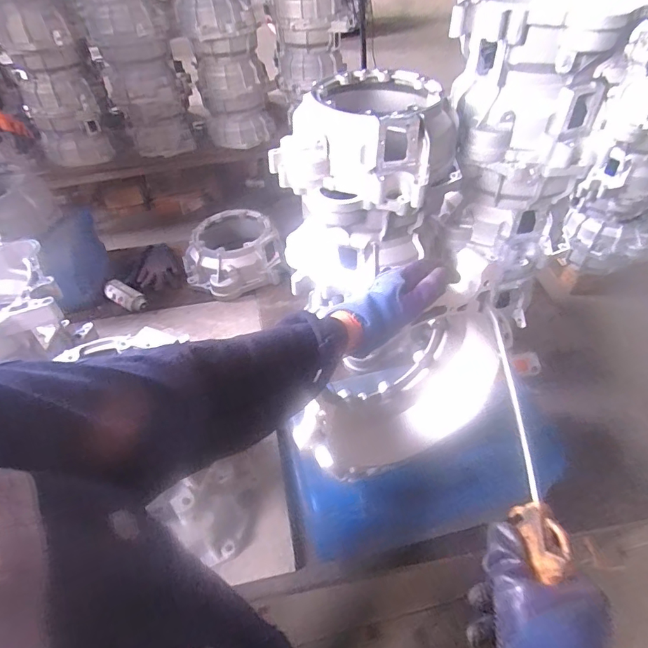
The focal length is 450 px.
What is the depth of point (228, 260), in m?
1.350
